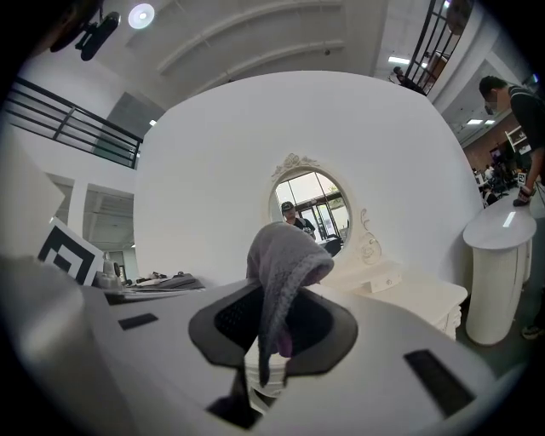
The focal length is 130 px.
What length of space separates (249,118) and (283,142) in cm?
38.8

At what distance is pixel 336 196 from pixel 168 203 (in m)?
1.387

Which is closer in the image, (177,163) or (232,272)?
(232,272)

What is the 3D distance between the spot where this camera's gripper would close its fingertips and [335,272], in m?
0.661

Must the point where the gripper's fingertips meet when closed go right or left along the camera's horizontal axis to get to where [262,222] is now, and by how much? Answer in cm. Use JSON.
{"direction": "left", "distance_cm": 6.2}

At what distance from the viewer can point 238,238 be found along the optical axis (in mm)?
801

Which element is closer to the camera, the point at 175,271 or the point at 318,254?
the point at 318,254

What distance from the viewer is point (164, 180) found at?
1.053 m

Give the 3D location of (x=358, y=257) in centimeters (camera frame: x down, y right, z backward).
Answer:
(21.2, 44.8, -59.9)

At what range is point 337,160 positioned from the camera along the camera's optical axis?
66.6 cm

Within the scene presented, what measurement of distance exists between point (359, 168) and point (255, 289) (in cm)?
81.2

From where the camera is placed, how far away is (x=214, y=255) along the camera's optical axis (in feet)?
2.763

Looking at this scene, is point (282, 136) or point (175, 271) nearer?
point (282, 136)

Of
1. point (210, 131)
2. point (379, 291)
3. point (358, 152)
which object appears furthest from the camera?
point (210, 131)

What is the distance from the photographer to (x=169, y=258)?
969 millimetres

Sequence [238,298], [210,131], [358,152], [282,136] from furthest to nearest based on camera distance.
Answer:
1. [210,131]
2. [282,136]
3. [358,152]
4. [238,298]

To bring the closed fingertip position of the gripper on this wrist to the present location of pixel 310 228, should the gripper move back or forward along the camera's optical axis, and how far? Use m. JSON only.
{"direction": "forward", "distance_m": 0.624}

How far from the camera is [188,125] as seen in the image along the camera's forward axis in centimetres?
103.9

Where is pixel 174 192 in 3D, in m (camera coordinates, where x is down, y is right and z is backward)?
(-0.231, -0.897, -0.986)

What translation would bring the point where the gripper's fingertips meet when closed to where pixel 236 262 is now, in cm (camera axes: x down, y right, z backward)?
(24.2, -24.2, -69.4)

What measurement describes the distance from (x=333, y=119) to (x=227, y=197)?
0.875 meters

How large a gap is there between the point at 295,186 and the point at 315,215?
214 mm

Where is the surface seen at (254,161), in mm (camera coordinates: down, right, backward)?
(-368, -132, -798)

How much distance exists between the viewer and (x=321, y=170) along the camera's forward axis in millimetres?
690

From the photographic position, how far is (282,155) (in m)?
0.750

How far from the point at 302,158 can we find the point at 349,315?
78.5 cm

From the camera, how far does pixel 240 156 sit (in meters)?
0.827
